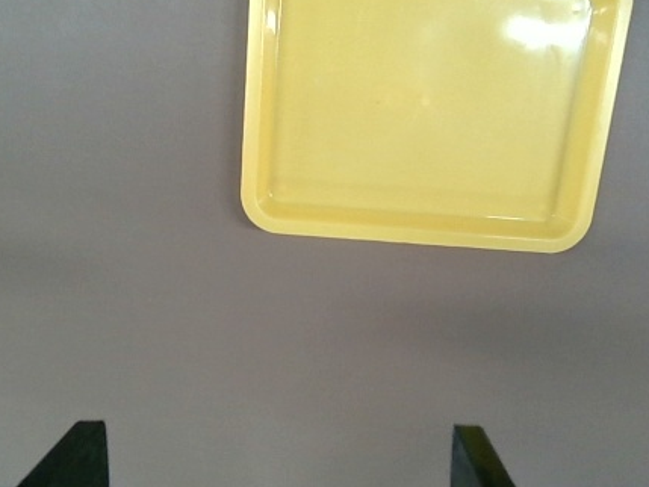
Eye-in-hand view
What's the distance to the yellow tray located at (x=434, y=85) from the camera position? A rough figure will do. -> 55 cm
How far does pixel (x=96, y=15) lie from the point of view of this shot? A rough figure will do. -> 52 cm
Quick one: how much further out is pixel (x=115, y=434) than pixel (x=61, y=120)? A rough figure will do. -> 9 cm
